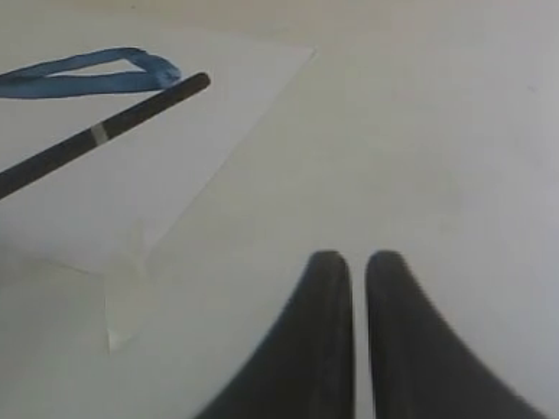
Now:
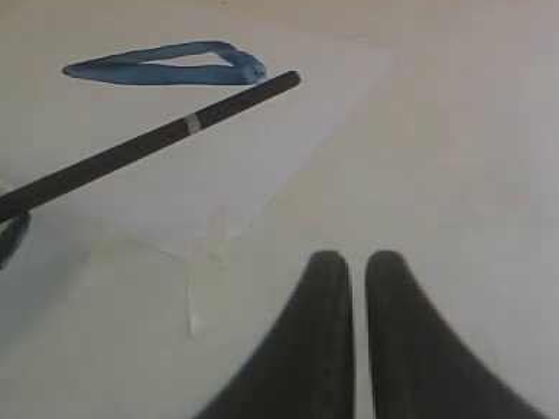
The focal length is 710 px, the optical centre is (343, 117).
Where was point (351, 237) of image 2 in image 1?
[276, 237]
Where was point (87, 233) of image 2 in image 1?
out of view
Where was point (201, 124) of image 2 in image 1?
[108, 135]
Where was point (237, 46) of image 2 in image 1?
[149, 51]
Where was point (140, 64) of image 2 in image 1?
[47, 76]
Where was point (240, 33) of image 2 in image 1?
[150, 38]
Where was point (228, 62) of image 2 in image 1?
[141, 68]
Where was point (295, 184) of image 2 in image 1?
[213, 187]
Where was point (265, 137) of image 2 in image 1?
[180, 143]
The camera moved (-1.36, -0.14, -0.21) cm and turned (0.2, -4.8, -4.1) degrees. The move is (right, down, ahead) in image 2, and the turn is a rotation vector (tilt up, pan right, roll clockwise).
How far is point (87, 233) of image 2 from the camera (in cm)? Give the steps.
Match in image 1: out of view, so can't triangulate
Estimated depth ~ 35.7 cm
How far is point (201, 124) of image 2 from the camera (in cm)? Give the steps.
Match in image 1: (108, 135)
Lens distortion: small
Without the rotation = (108, 135) rotated by (-0.2, 4.8, 4.1) degrees = (172, 123)
Shift in x = 172 - 201 = -29 px
Pixels from centre = 172 - 343 = -171 px
Depth = (focal length * move right - pixels from centre * move ahead) / shift = (710 * (-1.36) - (-171) * (-0.21)) / (-29) = (-965.6 - 35.91) / (-29) = -1001.51 / (-29) = 34.5 cm
